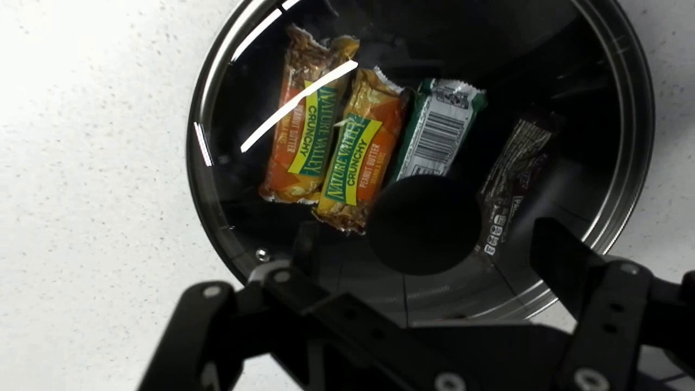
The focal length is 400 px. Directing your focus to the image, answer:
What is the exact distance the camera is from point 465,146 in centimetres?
29.7

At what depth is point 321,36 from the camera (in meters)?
0.266

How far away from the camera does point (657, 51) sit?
0.876 feet

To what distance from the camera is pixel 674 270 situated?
1.129 feet

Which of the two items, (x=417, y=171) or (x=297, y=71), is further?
(x=417, y=171)

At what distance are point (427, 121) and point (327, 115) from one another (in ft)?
0.214

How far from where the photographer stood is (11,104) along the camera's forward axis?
11.64 inches

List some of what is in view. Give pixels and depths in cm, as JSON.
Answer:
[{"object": "granola bar wrappers", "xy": [355, 155], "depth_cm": 27.0}]

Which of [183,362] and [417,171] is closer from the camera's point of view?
[183,362]

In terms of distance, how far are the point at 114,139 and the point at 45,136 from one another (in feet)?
0.174

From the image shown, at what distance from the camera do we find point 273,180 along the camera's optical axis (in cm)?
28.7

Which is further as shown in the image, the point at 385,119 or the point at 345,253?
the point at 345,253

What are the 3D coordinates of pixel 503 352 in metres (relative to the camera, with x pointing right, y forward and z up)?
(0.032, 0.084, -0.034)

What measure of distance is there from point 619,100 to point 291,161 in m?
0.205

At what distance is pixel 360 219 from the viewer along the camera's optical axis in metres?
0.298

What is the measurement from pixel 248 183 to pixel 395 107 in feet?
0.408

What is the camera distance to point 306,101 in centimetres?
25.8

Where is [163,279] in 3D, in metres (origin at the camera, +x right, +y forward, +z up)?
(-0.174, 0.367, -0.082)
